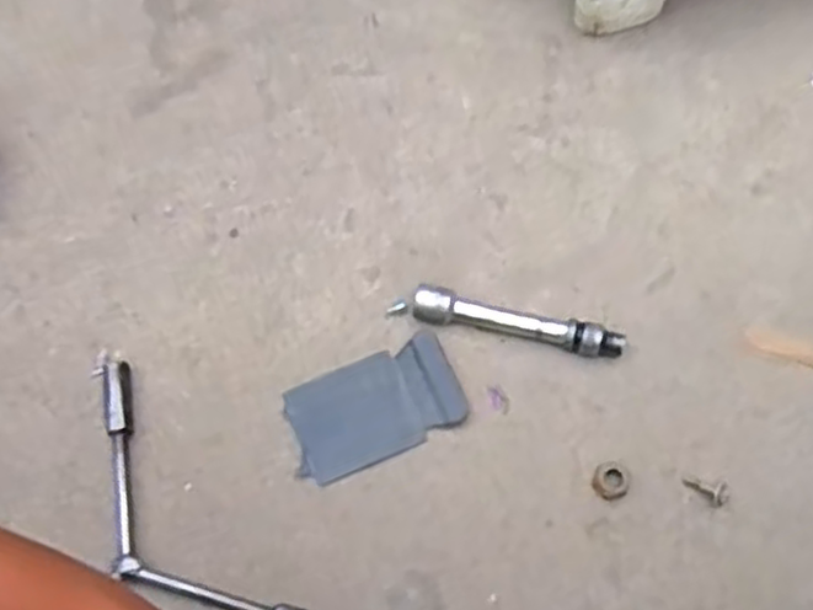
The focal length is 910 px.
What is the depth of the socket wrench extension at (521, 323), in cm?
60.3
